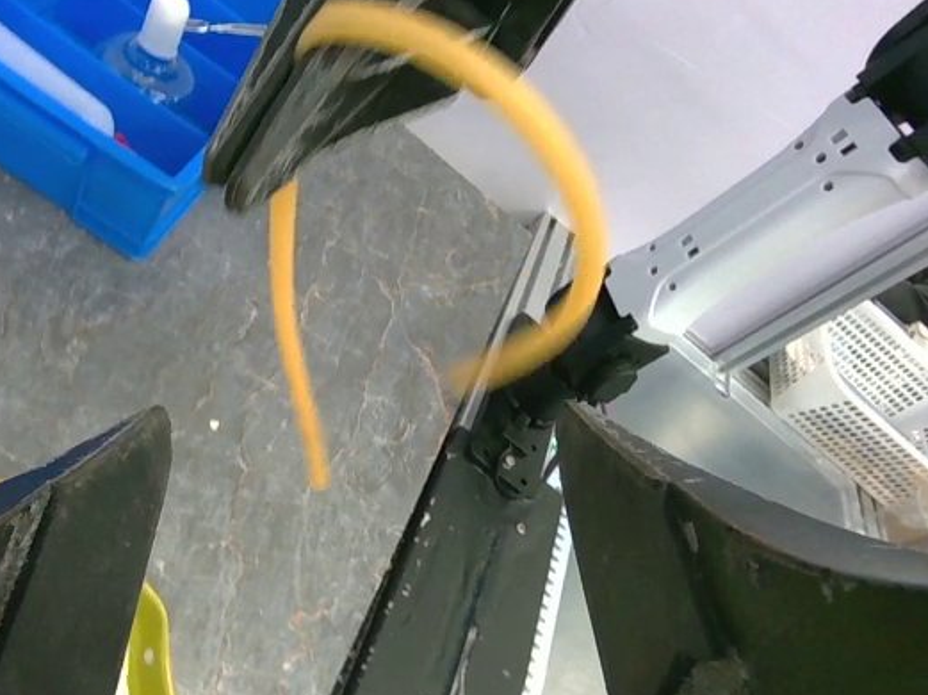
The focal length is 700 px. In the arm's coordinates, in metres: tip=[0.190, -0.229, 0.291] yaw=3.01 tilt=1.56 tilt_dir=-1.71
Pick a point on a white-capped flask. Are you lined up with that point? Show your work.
White-capped flask: at (161, 31)
Spot straight below the gripper: (92, 691)
Gap right in the picture ≈ -0.069 m (measured in the arm's xy plane; from this camera angle, the point appears right of the landing spot)
Gap up in the picture ≈ 0.401 m
Picture right, in the arm's axes = (cos(yaw), sin(yaw)) = (cos(3.01), sin(3.01)) = (-0.991, 0.131)
Picture up, in the arm's axes = (-sin(yaw), cos(yaw)) = (-0.131, -0.991)
Move = gap right × picture right + gap up × picture up = -0.069 × (-0.991, 0.131) + 0.401 × (-0.131, -0.991) = (0.016, -0.406) m
Target = tip + move = (0.190, -0.229) + (0.016, -0.406) = (0.206, -0.635) m
Distance to move = √(0.016² + (-0.406)²) = 0.406 m
Lined up (within 0.02 m)? 0.406 ≥ 0.02, so no
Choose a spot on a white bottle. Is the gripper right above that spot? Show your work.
White bottle: at (31, 57)
Spot straight below the gripper: (92, 691)
Gap right in the picture ≈ -0.142 m
Gap up in the picture ≈ 0.362 m
Picture right, in the arm's axes = (cos(yaw), sin(yaw)) = (cos(3.01), sin(3.01)) = (-0.991, 0.131)
Picture up, in the arm's axes = (-sin(yaw), cos(yaw)) = (-0.131, -0.991)
Move = gap right × picture right + gap up × picture up = -0.142 × (-0.991, 0.131) + 0.362 × (-0.131, -0.991) = (0.093, -0.377) m
Target = tip + move = (0.190, -0.229) + (0.093, -0.377) = (0.283, -0.606) m
Distance to move = √(0.093² + (-0.377)²) = 0.388 m
Lined up (within 0.02 m)? 0.388 ≥ 0.02, so no
